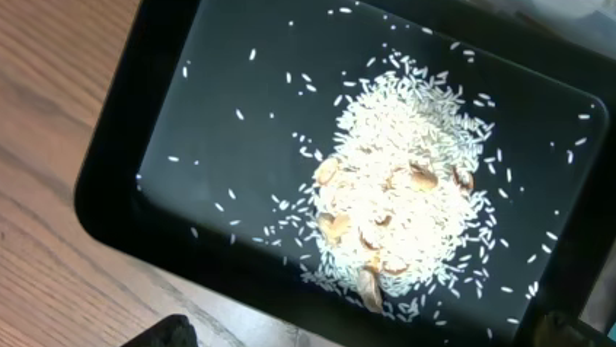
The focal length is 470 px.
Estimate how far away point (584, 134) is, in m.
0.273
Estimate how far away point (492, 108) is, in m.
0.274
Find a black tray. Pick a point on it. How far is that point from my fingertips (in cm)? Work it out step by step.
Where the fingertips would meet: pixel (358, 339), depth ≈ 9.5 cm
Black tray: pixel (187, 78), depth ≈ 28.4 cm
Forward = object depth - fingertip depth = 28.4 - 9.5 = 18.9 cm
Right of the fingertips ≈ -10.5 cm
Down from the fingertips ≈ -9.0 cm
Distance = sqrt(forward^2 + right^2 + down^2) = sqrt(18.9^2 + (-10.5)^2 + (-9.0)^2) = 23.4 cm
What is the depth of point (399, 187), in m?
0.274
